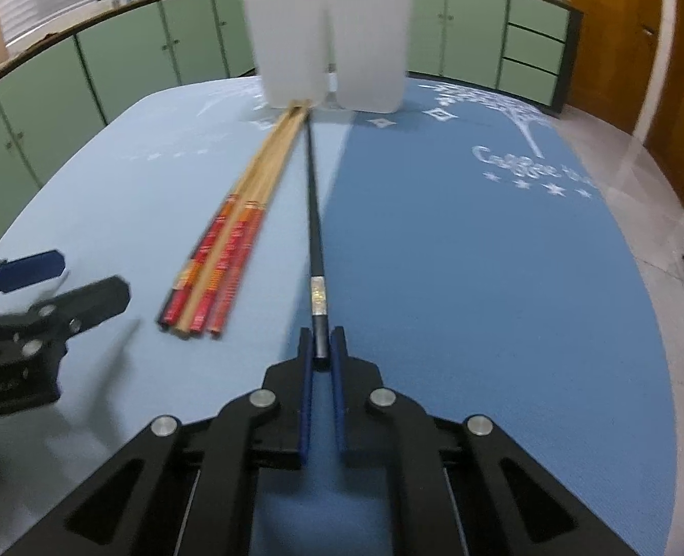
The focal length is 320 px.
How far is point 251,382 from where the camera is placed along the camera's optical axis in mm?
120

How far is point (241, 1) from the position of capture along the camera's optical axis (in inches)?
54.09

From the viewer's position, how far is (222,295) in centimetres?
14.1

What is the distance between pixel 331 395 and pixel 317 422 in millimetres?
12

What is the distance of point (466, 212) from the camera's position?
0.18 metres

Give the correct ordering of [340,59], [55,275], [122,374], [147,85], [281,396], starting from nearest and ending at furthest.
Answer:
[281,396], [122,374], [55,275], [340,59], [147,85]

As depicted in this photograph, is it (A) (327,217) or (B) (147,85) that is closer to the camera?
(A) (327,217)

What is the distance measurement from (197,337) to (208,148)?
0.577ft

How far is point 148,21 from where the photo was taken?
35.13 inches

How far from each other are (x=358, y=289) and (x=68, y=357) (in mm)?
164

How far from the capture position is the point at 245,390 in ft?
0.39

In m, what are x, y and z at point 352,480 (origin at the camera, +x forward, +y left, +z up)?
(0.096, -0.005, -0.073)

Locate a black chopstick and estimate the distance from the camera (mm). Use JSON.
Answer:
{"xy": [313, 212], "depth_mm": 169}

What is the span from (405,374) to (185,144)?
0.851ft

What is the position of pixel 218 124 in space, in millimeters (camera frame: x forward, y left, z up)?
(261, 119, 148)

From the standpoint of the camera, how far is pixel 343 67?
0.23 meters

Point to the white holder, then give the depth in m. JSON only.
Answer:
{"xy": [372, 49], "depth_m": 0.211}

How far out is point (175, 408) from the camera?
111 mm

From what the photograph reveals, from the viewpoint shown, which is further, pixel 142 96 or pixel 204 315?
pixel 142 96
